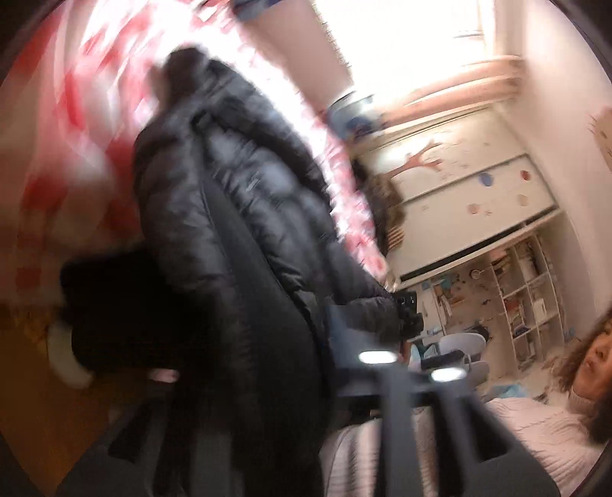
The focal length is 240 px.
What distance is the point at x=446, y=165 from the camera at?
5.3 ft
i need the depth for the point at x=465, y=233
4.9 ft
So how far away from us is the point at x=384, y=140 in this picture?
6.0 ft
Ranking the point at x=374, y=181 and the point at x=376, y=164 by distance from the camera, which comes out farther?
the point at x=376, y=164
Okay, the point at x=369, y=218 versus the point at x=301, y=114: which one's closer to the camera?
the point at x=301, y=114
